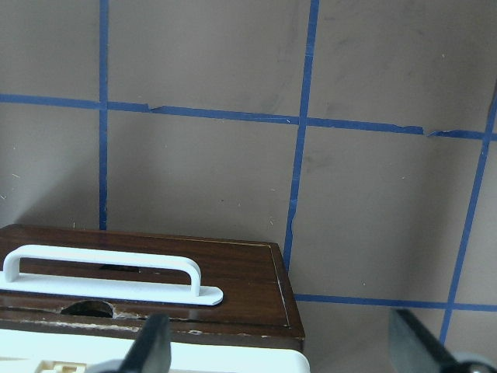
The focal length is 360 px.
Input: gripper to the handle: go left or go right?
Output: Left
Input: What's the approach distance from the fingertips to the handle?
Output: 143 mm
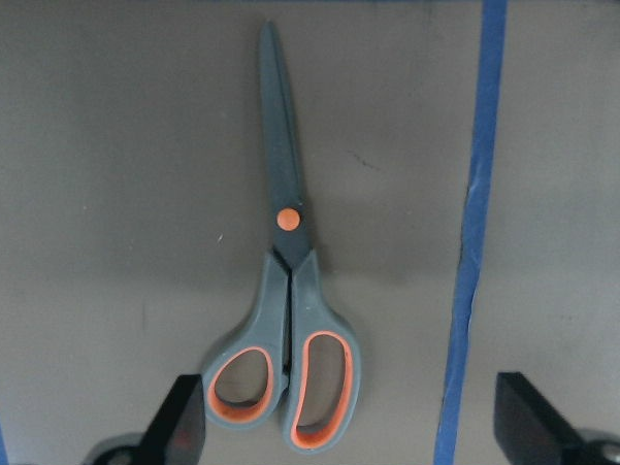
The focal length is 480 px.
Input: gripper to the handle at 261,335: go left or go right?
Output: Left
Input: What's the approach distance from the fingertips to the scissors?
Output: 65 mm
